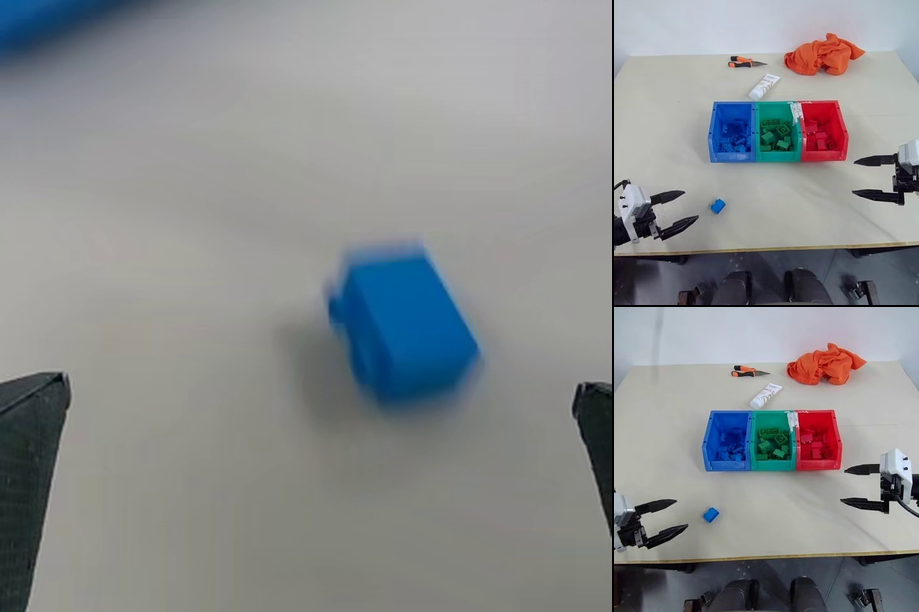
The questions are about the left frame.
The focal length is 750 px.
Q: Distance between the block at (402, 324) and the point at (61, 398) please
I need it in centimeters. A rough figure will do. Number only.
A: 8
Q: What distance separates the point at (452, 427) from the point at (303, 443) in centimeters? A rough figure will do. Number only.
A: 3
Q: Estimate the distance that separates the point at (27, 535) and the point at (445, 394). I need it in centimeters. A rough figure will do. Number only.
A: 10
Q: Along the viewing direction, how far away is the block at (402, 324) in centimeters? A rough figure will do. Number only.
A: 16
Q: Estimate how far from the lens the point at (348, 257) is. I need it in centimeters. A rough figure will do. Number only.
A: 19
